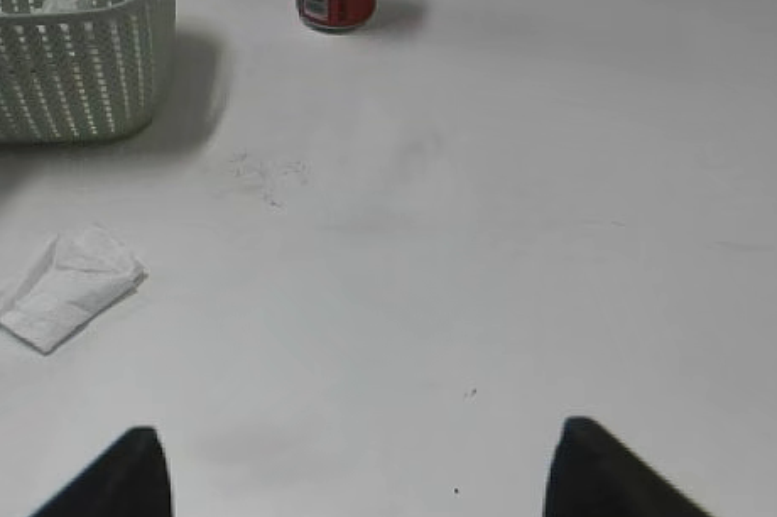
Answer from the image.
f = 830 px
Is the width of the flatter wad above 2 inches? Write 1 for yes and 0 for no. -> 0
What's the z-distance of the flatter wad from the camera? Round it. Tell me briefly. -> Its depth is about 16 inches.
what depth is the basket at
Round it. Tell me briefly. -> Its depth is about 17 inches.
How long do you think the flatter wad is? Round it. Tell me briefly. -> I'd put the flatter wad at 3 inches.
